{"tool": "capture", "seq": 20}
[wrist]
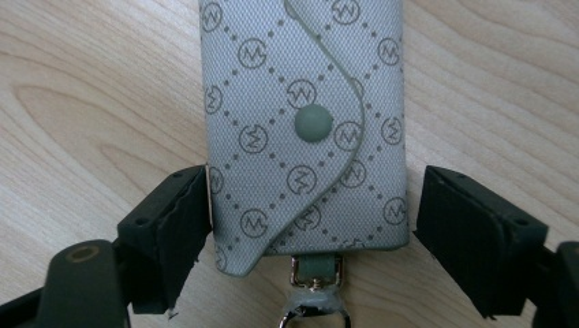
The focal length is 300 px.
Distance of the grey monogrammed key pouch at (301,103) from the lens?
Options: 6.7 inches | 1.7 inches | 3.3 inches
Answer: 3.3 inches
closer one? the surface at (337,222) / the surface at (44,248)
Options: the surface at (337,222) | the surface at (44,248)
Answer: the surface at (337,222)
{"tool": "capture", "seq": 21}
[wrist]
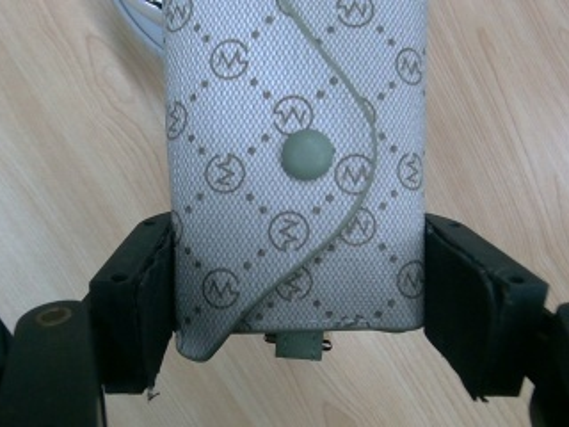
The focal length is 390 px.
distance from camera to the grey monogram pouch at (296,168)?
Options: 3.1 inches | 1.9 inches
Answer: 3.1 inches
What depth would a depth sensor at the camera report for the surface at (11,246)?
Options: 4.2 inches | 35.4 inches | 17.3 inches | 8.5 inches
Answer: 8.5 inches
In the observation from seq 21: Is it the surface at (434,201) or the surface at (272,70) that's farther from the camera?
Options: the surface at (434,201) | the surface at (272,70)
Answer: the surface at (434,201)
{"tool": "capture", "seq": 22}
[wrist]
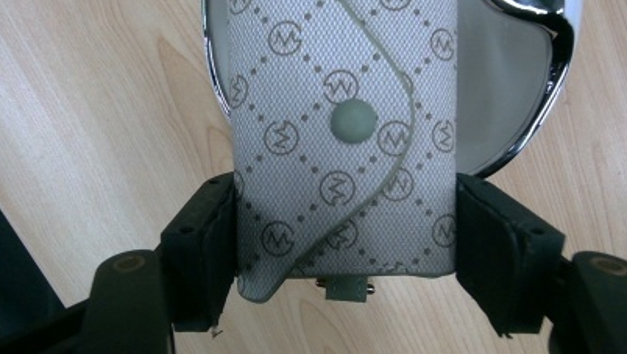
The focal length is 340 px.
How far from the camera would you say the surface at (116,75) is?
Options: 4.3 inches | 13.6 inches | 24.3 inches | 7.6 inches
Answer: 7.6 inches
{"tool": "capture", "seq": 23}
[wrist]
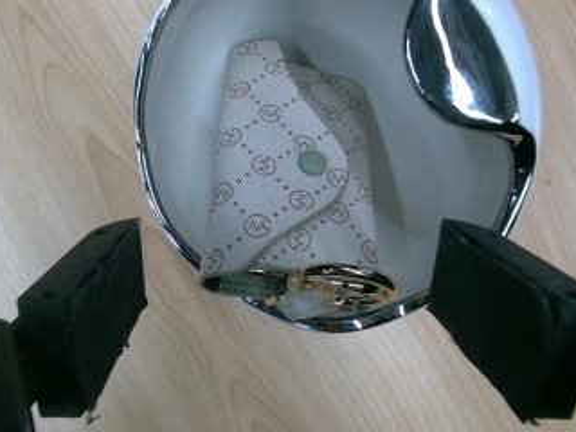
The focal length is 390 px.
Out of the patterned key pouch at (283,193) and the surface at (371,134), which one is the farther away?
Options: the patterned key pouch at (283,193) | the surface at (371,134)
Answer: the surface at (371,134)
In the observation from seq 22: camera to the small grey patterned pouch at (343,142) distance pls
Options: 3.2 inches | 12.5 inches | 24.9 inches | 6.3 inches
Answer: 3.2 inches
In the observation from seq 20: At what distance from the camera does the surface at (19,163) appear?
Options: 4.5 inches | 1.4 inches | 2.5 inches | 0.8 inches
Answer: 4.5 inches
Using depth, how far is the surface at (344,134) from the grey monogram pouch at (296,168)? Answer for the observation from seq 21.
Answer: 0.5 inches
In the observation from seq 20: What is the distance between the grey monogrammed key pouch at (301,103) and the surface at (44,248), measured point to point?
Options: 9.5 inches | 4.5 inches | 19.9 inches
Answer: 4.5 inches
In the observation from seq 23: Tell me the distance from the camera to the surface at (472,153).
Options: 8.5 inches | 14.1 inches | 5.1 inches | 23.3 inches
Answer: 5.1 inches
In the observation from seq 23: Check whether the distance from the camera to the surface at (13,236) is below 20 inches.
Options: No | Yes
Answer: Yes
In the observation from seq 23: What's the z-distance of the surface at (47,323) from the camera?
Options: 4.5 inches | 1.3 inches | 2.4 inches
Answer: 2.4 inches
